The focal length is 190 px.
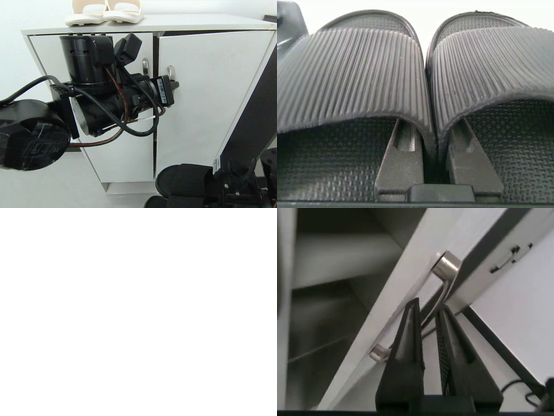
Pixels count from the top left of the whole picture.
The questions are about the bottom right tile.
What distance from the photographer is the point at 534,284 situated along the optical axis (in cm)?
118.9

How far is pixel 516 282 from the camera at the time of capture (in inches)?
49.02

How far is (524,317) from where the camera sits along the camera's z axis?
1210 mm

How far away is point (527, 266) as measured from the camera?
119.1cm

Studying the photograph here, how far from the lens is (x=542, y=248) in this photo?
112.2cm

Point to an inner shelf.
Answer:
(343, 254)

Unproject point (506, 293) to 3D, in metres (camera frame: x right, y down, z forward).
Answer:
(0.571, -0.118, 1.199)

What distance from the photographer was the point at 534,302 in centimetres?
120.2

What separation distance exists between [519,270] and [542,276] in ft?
0.449

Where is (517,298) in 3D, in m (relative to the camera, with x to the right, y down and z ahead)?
(0.656, -0.087, 1.220)

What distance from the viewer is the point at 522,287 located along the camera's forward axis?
48.46 inches

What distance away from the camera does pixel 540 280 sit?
1169 millimetres
